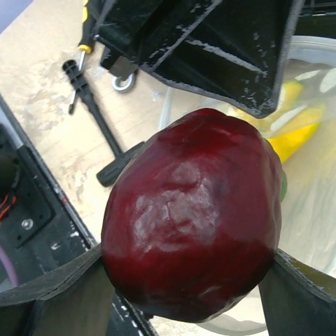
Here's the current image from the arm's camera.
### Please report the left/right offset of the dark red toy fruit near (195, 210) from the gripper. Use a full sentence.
The lateral move that lines the hand up with the dark red toy fruit near (195, 210) is 0.003 metres right.

